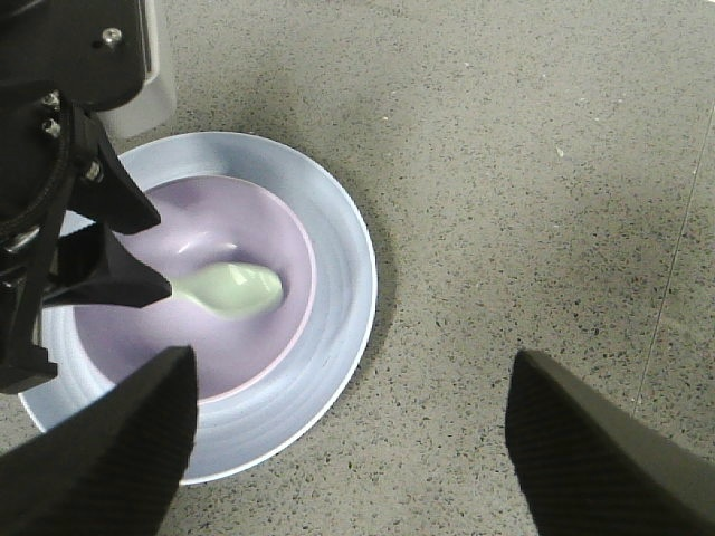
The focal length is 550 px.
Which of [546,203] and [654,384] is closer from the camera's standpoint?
[654,384]

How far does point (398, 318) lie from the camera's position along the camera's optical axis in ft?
1.129

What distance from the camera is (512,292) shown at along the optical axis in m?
0.349

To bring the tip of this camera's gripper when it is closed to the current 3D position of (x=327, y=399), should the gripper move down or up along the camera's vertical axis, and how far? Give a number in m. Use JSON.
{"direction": "down", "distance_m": 0.053}

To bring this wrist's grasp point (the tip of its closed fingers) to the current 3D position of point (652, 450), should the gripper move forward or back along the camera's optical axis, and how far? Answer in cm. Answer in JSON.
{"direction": "back", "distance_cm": 4.1}

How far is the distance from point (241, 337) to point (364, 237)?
0.096 meters

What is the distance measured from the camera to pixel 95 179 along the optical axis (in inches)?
8.70

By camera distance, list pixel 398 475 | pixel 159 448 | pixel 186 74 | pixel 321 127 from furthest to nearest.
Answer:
pixel 186 74
pixel 321 127
pixel 398 475
pixel 159 448

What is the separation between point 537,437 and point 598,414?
1.8cm

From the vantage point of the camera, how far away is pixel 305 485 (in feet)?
0.997

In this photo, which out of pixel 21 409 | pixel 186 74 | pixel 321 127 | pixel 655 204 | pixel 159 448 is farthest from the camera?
pixel 186 74

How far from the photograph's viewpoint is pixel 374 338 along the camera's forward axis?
340 millimetres

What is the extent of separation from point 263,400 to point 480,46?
320 millimetres

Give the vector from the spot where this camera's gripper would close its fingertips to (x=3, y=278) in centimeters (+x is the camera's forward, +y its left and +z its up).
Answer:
(4.6, 10.6, 2.1)

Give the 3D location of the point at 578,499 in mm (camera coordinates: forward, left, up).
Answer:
(89, -35, -40)

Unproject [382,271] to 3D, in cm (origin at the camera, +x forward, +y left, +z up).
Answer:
(35.9, -1.5, -1.6)

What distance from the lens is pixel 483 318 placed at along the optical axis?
342mm

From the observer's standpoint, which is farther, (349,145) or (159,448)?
(349,145)

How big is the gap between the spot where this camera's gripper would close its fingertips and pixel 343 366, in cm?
19.7

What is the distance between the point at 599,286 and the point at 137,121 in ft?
0.931

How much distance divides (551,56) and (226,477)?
381 mm

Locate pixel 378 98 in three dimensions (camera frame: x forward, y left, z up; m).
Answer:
(0.427, -0.014, 0.115)

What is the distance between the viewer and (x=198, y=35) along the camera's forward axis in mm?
470

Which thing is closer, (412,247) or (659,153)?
(412,247)

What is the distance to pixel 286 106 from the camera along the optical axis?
0.428 metres

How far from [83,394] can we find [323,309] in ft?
0.486

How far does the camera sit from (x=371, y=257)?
33.5 centimetres
